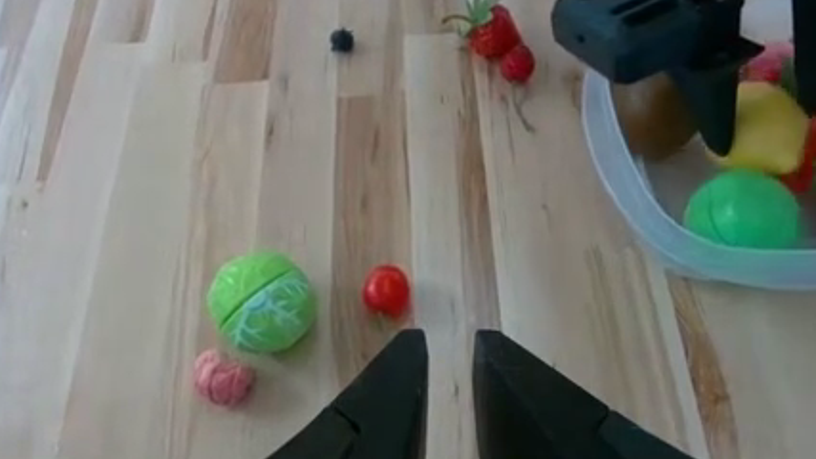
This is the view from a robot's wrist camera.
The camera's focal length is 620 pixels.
Edge to edge, how wide is the small red berry?
(1) 12 centimeters (2) 4 centimeters (3) 2 centimeters (4) 7 centimeters
-> 3
Can you tell me which is farther away, the small red berry or the strawberry?
(1) the small red berry (2) the strawberry
-> 2
How far is the green ball from where the picture was taken?
(1) 28 centimeters (2) 15 centimeters
-> 1
